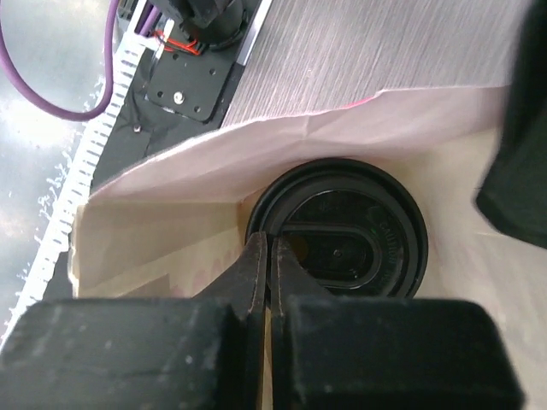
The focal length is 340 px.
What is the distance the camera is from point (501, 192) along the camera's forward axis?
0.083 m

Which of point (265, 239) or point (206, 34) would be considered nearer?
point (265, 239)

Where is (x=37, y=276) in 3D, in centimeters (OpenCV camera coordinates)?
(-25.0, 7.6, 34.9)

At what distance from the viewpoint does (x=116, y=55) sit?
0.342m

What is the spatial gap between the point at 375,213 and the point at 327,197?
0.89 inches

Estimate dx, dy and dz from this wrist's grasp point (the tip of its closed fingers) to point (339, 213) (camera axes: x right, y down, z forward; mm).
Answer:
(32, -14, 2)

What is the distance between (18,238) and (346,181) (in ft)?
1.200

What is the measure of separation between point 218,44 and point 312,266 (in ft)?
0.857

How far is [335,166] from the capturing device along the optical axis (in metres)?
0.154

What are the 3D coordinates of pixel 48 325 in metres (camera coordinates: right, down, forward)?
(-0.022, 0.012, 0.033)

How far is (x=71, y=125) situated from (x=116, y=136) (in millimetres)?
51

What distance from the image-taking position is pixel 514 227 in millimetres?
85

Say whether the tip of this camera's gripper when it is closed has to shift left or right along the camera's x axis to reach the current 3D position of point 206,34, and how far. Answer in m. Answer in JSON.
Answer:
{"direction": "left", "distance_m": 0.060}

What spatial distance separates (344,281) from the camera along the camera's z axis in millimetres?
151

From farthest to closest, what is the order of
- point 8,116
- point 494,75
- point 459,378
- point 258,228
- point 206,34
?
point 8,116 → point 494,75 → point 206,34 → point 258,228 → point 459,378

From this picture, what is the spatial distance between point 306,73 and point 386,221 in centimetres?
23.2

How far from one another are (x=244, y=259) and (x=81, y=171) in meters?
0.308

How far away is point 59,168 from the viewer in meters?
0.347

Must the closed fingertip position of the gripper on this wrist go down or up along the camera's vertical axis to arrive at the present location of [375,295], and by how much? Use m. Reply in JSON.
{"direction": "down", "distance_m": 0.025}

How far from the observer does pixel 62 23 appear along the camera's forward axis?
34.5 cm

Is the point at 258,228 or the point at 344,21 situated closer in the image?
the point at 258,228

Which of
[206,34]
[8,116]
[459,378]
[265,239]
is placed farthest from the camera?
[8,116]

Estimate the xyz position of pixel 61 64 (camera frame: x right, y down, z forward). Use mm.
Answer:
(-222, -146, 345)

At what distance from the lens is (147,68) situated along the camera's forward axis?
340 mm

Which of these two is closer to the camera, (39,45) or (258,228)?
(258,228)

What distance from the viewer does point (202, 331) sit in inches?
1.34

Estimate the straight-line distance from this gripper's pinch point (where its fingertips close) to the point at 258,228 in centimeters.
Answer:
1.1
